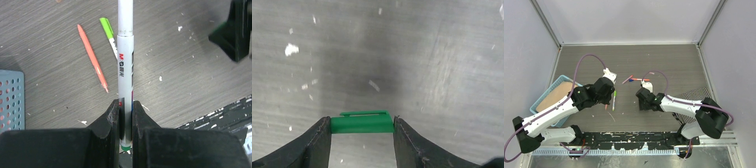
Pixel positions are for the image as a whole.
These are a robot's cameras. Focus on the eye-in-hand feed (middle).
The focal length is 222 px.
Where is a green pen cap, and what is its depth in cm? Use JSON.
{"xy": [360, 124], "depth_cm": 13.1}
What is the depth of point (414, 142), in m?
0.098
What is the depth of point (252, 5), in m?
0.150
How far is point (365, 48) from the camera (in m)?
0.153
